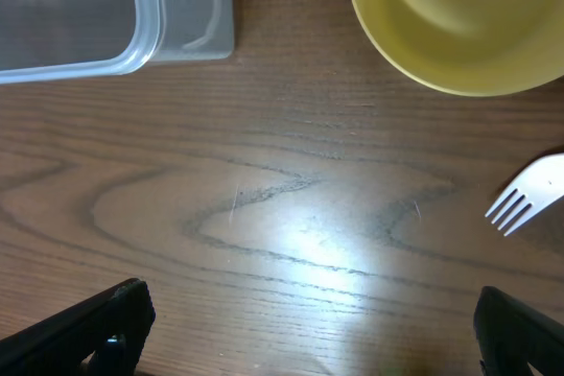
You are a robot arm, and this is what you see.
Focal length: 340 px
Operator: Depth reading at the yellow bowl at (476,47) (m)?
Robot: approx. 0.179 metres
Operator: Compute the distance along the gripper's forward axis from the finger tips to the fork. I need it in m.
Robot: approx. 0.102 metres
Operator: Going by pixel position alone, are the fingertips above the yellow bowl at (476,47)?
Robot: no
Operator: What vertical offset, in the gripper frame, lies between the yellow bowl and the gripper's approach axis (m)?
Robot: 0.064 metres up
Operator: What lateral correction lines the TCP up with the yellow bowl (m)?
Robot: 0.089 metres to the right
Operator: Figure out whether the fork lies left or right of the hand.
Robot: right
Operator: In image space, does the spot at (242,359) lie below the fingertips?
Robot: yes
